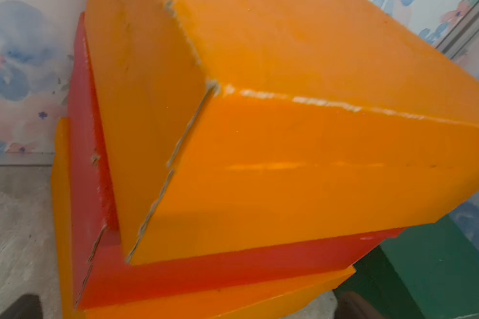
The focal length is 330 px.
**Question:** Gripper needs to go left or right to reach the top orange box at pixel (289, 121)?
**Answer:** Right.

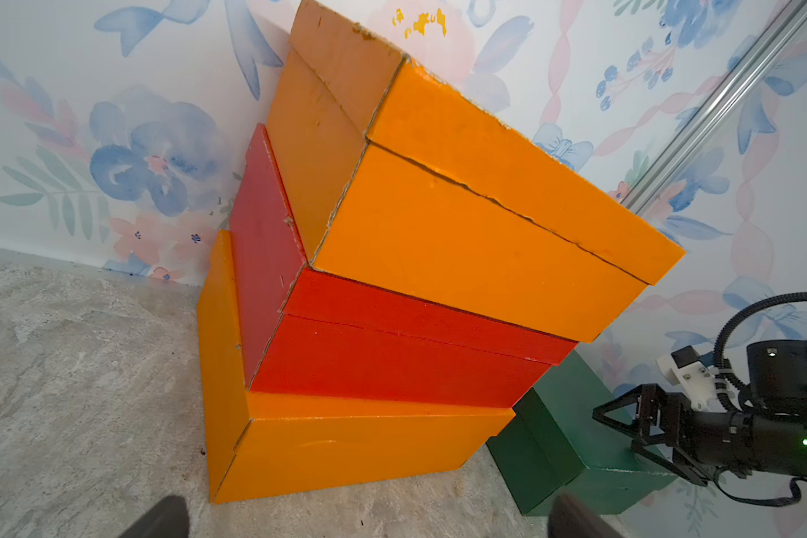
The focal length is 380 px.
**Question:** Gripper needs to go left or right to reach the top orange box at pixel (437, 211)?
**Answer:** Right.

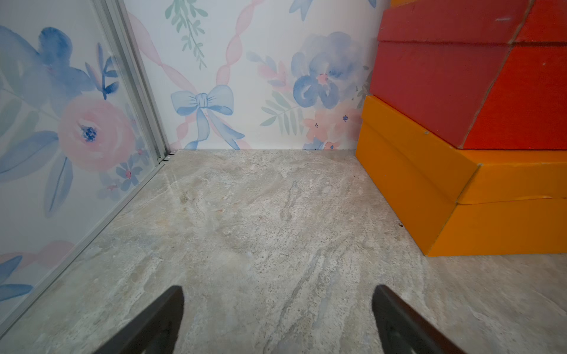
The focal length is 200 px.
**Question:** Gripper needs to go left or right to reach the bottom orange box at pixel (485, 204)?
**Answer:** Right.

